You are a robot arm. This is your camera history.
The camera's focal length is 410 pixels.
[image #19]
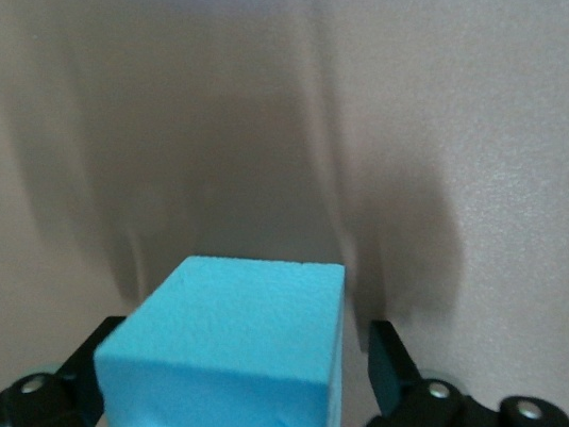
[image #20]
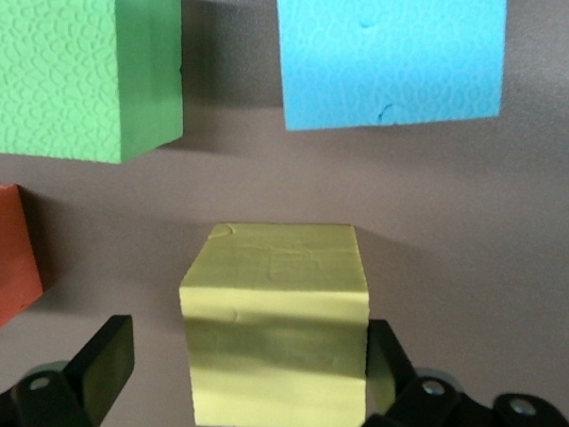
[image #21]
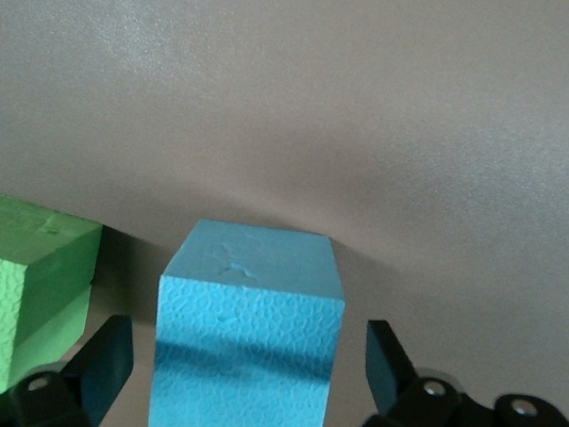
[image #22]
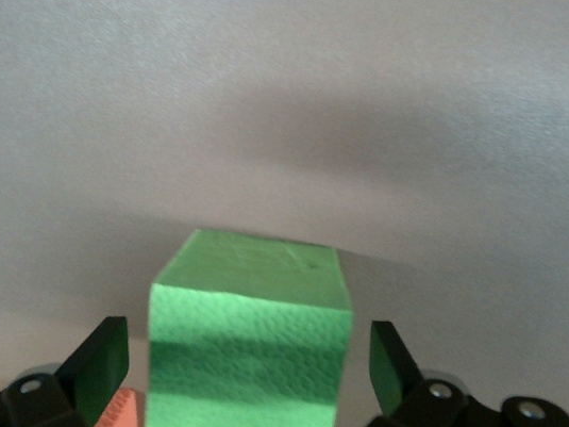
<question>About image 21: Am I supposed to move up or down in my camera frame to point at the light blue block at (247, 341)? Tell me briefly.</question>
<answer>Needs to go up.</answer>
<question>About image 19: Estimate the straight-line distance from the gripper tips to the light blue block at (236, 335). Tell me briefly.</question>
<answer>About 6.3 centimetres straight-line.</answer>
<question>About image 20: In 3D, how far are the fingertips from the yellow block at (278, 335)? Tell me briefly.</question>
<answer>Something like 2.9 centimetres.</answer>
